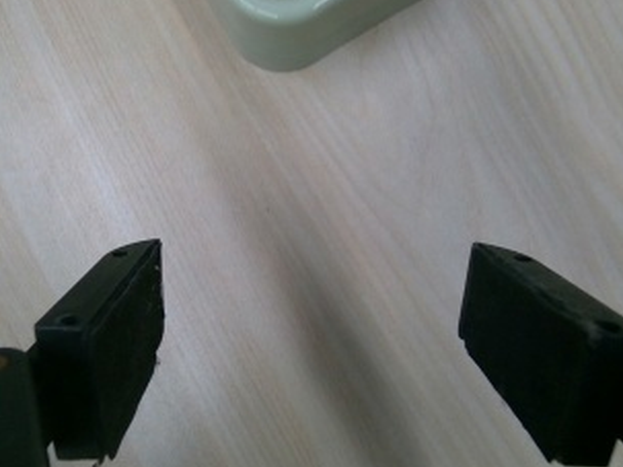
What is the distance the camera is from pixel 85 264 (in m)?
0.154

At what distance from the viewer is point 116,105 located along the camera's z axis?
0.155m

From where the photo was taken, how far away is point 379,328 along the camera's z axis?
0.158 m

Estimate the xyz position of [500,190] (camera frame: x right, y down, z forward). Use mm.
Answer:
(65, -15, 161)

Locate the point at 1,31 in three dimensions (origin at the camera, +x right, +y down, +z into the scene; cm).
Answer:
(-11.5, -7.5, 15.4)

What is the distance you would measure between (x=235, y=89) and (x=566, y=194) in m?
0.121

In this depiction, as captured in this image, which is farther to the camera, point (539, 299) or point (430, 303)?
point (430, 303)

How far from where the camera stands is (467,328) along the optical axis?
10.0 cm

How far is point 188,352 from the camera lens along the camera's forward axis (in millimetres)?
156

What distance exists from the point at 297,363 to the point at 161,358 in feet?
0.159

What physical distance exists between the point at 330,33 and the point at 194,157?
0.061 meters

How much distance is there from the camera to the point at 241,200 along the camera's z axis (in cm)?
15.7

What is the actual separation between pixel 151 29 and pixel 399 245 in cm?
11.8

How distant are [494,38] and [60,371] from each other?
166 mm

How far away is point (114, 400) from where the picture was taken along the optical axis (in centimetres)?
6.8

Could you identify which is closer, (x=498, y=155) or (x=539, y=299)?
(x=539, y=299)

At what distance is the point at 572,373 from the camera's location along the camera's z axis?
0.070 meters

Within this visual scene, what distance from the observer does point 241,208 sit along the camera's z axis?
157 millimetres

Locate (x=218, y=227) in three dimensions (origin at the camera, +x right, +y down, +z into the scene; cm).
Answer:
(-3.3, -0.2, 15.6)

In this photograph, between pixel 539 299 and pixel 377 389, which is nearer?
pixel 539 299

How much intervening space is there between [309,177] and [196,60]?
0.192ft
